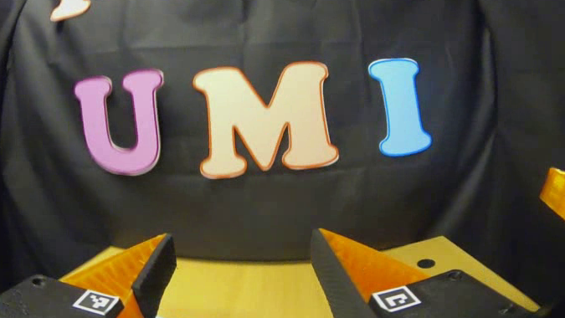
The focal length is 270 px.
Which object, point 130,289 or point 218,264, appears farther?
point 218,264

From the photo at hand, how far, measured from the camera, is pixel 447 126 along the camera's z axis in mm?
649

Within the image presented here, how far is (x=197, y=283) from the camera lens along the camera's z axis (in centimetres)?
59.8

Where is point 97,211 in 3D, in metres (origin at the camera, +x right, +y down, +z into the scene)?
(-0.546, 0.207, 0.662)

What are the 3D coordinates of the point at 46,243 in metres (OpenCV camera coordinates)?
(-0.838, 0.417, 0.660)

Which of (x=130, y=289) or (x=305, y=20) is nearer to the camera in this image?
(x=130, y=289)

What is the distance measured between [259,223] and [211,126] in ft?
1.01

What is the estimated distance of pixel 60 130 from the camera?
59.9 centimetres

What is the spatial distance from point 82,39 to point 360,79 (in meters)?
0.83

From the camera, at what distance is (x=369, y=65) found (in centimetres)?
64.0

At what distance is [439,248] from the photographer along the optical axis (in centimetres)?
65.2

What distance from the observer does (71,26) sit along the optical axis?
55.3 cm

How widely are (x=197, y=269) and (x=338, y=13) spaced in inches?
34.76

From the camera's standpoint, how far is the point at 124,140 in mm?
621

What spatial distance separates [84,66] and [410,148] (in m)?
0.96

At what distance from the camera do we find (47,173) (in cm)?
62.7

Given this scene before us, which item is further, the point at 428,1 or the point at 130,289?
the point at 428,1
